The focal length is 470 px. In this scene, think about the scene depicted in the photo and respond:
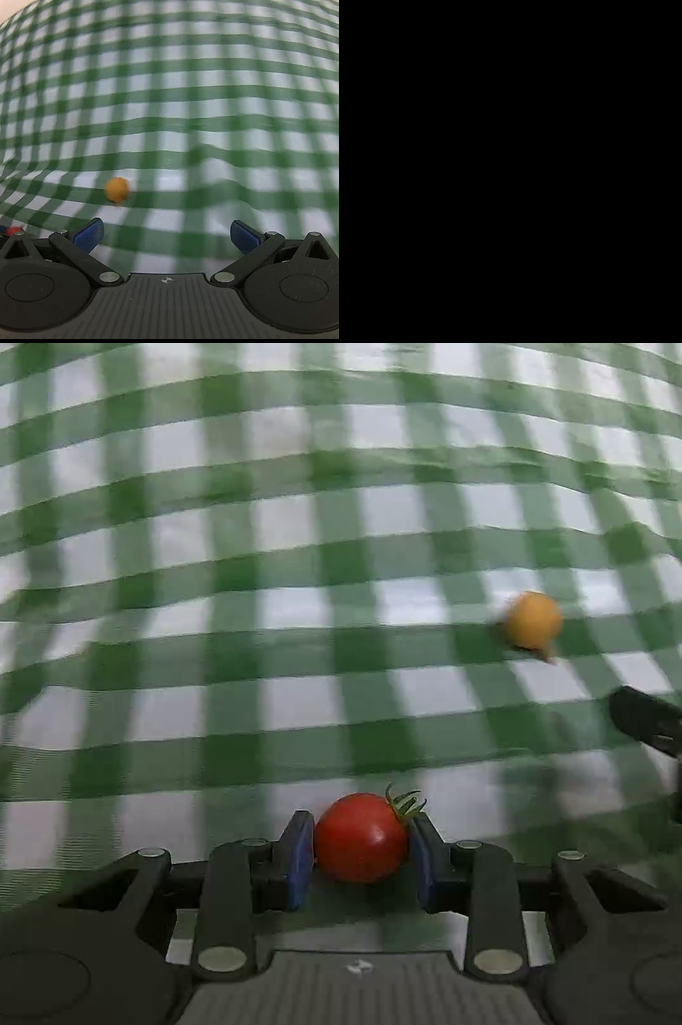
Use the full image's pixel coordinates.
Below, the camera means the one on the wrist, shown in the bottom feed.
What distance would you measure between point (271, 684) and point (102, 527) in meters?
0.148

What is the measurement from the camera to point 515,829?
0.170 m

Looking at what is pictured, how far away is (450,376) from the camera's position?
24.9 cm

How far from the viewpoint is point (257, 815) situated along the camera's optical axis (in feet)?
0.565

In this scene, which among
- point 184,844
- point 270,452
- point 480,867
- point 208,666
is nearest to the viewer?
point 480,867

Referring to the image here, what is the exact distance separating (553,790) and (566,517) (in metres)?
0.176

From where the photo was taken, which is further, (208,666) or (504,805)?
(208,666)

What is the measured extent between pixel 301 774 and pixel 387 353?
25.5 cm

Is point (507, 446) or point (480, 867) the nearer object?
point (480, 867)

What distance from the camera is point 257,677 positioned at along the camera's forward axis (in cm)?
21.2

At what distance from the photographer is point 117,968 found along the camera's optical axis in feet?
0.169

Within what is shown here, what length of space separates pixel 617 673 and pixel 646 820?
3.27 inches

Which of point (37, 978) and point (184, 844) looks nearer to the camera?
point (37, 978)

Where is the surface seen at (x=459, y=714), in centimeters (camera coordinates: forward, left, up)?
(20.3, -5.2, -1.3)

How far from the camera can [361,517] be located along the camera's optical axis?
0.823 feet

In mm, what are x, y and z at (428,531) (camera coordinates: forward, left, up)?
(250, -48, 86)

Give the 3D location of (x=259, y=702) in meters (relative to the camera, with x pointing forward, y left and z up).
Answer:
(0.204, 0.036, -0.008)

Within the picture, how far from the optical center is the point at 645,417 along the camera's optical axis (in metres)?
0.257

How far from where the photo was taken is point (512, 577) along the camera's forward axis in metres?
0.247

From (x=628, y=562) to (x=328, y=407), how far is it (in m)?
0.206

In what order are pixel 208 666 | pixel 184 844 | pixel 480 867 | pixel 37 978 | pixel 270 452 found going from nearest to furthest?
pixel 37 978 → pixel 480 867 → pixel 184 844 → pixel 208 666 → pixel 270 452

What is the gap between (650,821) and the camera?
170 mm

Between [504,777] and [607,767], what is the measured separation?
53 mm
